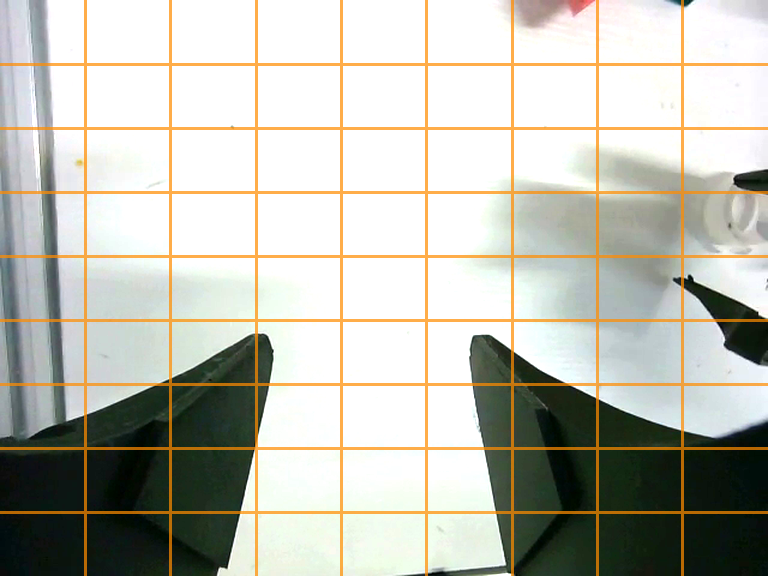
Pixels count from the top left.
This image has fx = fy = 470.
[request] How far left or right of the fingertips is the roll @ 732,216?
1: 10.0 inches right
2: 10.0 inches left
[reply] 1: 10.0 inches right
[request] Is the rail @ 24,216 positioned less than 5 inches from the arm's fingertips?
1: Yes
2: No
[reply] 2: No
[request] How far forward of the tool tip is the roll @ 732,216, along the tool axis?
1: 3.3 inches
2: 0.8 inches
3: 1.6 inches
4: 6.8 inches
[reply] 4: 6.8 inches
